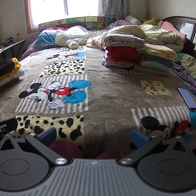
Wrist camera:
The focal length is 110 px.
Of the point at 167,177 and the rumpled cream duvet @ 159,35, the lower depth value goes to the point at 167,177.
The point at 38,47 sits 1342 millimetres from the camera.
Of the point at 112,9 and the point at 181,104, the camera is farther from the point at 112,9.
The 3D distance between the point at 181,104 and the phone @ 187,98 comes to 80 millimetres.
